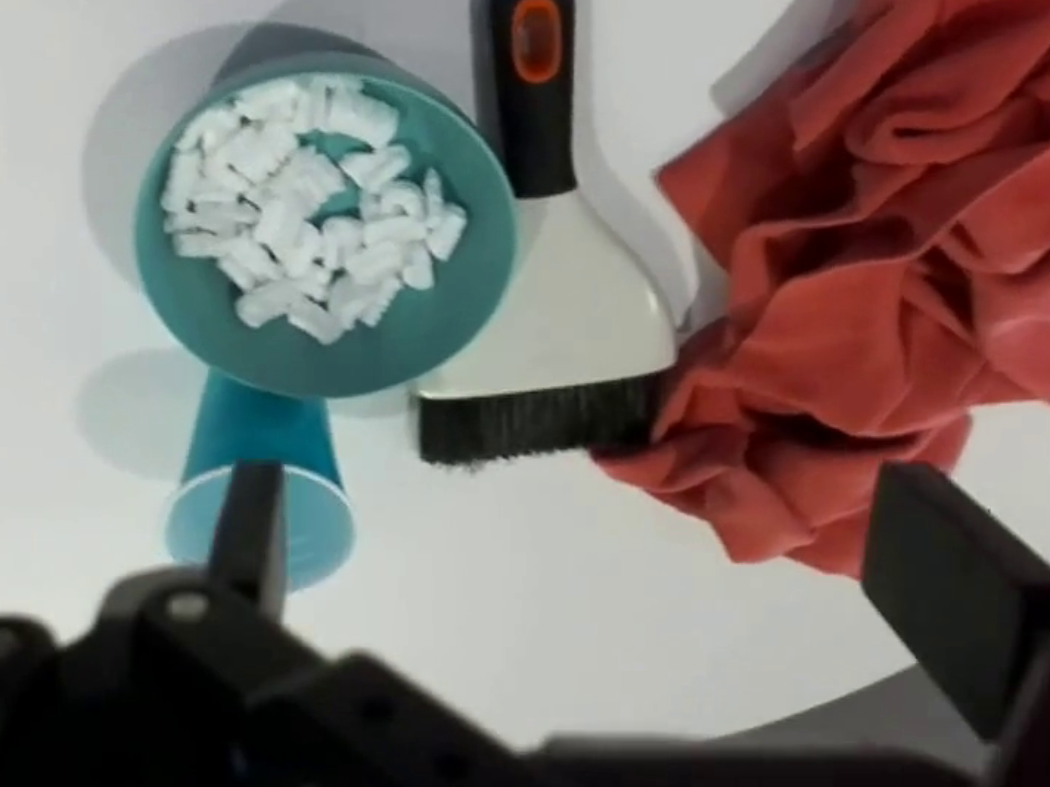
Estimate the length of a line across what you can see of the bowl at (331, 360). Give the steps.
Actual size ~ 16.7 cm
Edges: (197, 357), (451, 103)
Apparent size = sqrt((451 - 197)**2 + (357 - 103)**2) = 359 px
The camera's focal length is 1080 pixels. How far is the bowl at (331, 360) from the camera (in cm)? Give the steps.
Distance from the camera = focal length * actual size / apparent size = 1080 * 16.7 / 359 = 50.2 cm
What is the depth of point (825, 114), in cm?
46.2
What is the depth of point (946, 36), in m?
0.449
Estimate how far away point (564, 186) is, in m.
0.502
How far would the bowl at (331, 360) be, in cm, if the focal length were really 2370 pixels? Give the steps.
Distance from the camera = focal length * actual size / apparent size = 2370 * 16.7 / 359 = 110.2 cm
